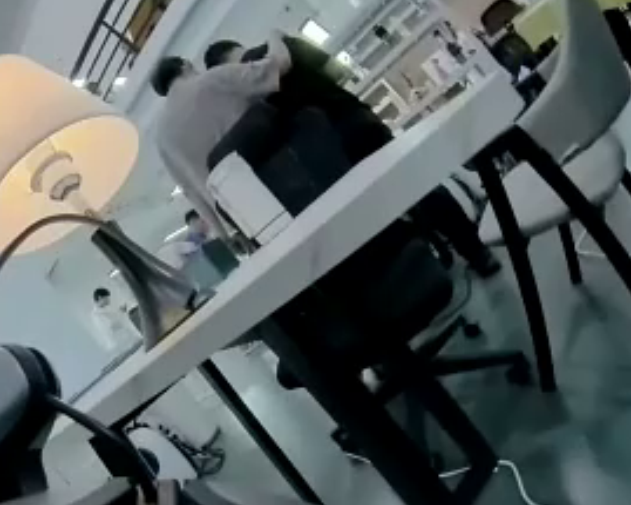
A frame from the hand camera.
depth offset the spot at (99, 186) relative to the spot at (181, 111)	-0.99 metres
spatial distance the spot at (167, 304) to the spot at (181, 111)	1.30 metres
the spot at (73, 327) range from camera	1.97 metres
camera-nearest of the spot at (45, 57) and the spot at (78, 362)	The spot at (78, 362)
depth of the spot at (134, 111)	3.18 metres
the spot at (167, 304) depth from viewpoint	0.31 metres
